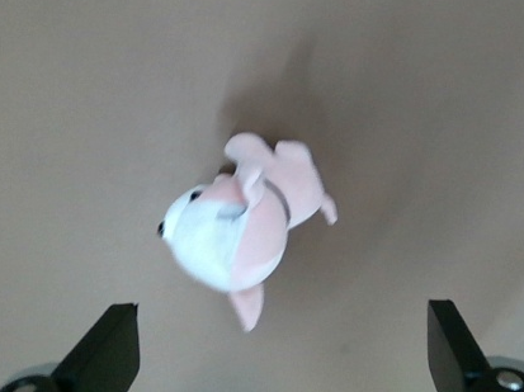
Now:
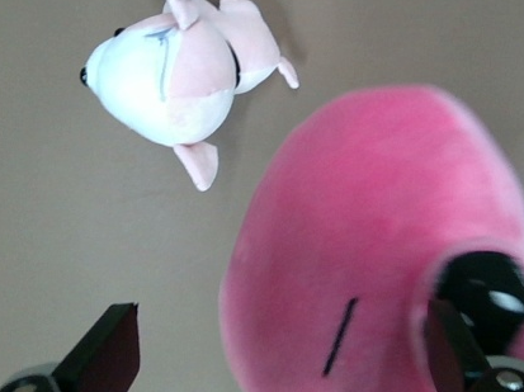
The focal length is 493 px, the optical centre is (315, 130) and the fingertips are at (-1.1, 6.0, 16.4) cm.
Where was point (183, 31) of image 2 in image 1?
[250, 210]
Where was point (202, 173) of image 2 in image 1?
[250, 315]
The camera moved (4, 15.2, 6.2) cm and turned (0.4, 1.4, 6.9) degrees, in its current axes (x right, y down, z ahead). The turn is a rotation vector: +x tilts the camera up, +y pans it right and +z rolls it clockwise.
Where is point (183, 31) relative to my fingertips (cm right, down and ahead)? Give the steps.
Match in image 1: (250, 210)
Lens distortion: small
Corrected for the turn = (250, 210) rotated by (-0.4, -1.4, -6.9) degrees = (248, 222)
Disparity in y = 222 - 31 = 191 px
Pixels from centre = 222 - 130 = 92 px
Depth = (focal length * move down - pixels from centre * move ahead) / disparity = (493 * 15.2 - 92 * 6.2) / 191 = (7493.6 - 570.4) / 191 = 6923.2 / 191 = 36.2 cm
Right of the camera = (x - centre x) * depth / focal length = (183 - 315) * 36.2 / 493 = -9.7 cm
Down from the camera = (y - centre y) * depth / focal length = (31 - 130) * 36.2 / 493 = -7.3 cm
Offset = (right, down, depth) - fingertips = (-9.7, -7.3, 36.2) - (-1.1, 6.0, 16.4) = (-8.6, -13.3, 19.8) cm
Between the fingers? no
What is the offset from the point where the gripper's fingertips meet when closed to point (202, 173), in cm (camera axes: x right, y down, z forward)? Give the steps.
Match in image 1: (250, 315)
Lens distortion: small
Corrected for the turn = (250, 315) rotated by (-0.4, -1.4, -6.9) degrees = (261, 327)
Disparity in y = 327 - 173 = 154 px
Pixels from centre = 327 - 130 = 197 px
Depth = (focal length * move down - pixels from centre * move ahead) / disparity = (493 * 15.2 - 197 * 6.2) / 154 = (7493.6 - 1221.4) / 154 = 6272.2 / 154 = 40.7 cm
Right of the camera = (x - centre x) * depth / focal length = (202 - 315) * 40.7 / 493 = -9.3 cm
Down from the camera = (y - centre y) * depth / focal length = (173 - 130) * 40.7 / 493 = 3.5 cm
Offset = (right, down, depth) - fingertips = (-9.3, 3.5, 40.7) - (-1.1, 6.0, 16.4) = (-8.2, -2.5, 24.3) cm
Between the fingers? no
